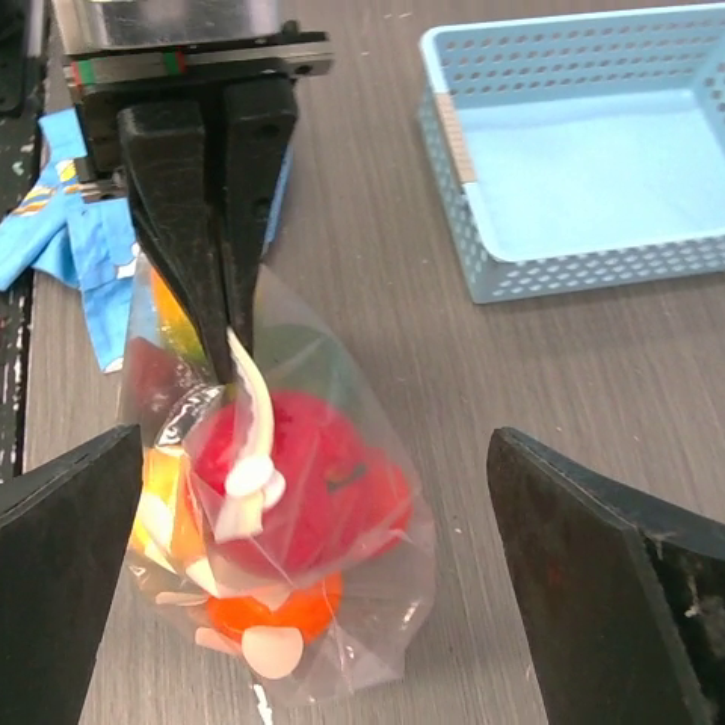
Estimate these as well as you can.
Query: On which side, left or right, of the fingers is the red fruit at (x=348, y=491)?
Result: right
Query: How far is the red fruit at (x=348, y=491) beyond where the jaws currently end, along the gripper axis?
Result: about 4.3 centimeters
